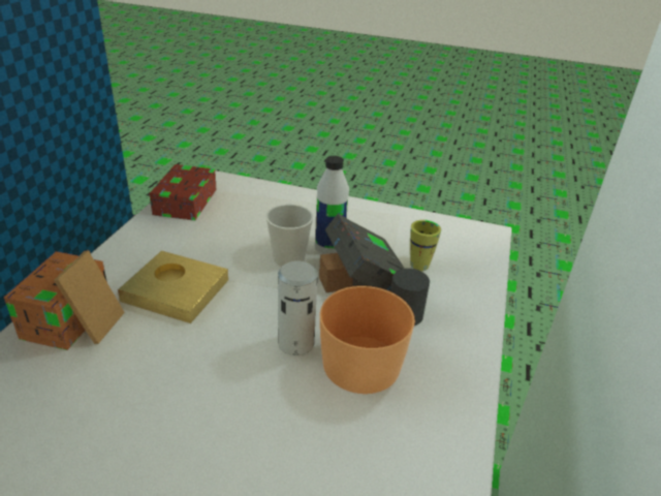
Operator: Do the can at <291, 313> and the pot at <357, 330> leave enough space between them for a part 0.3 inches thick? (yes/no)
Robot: Yes
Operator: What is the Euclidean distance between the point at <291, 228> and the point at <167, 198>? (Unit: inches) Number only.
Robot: 11.5
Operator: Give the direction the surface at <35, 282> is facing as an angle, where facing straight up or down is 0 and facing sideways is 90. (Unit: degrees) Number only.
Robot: 0
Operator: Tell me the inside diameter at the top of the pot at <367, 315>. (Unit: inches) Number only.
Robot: 4.8
